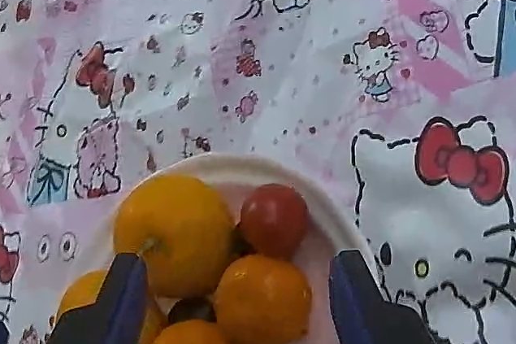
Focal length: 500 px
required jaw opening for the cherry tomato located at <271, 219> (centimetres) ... 3.0
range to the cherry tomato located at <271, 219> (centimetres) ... 21.3
